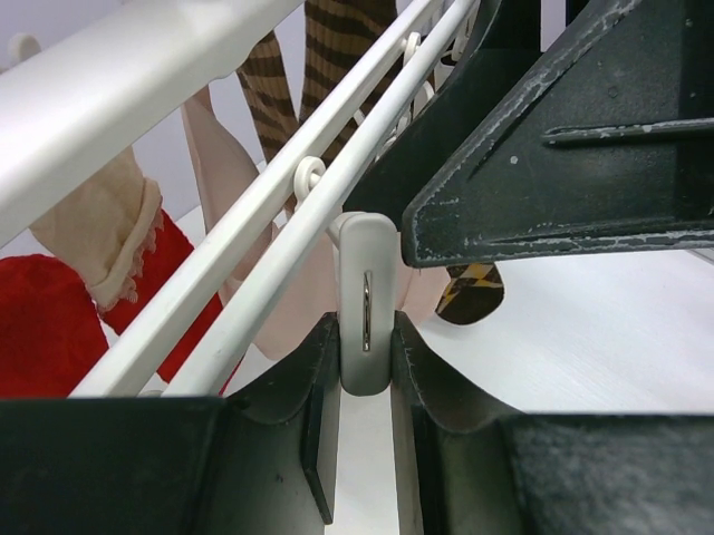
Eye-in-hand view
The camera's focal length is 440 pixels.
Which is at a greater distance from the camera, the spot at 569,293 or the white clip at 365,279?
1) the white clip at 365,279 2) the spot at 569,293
2
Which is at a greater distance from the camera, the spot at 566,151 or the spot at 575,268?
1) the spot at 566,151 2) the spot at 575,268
2
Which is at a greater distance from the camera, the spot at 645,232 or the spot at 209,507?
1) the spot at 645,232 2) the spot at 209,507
1
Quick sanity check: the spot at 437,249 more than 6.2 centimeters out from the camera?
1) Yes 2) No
1
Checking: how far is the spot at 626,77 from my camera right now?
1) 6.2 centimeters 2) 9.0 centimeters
2
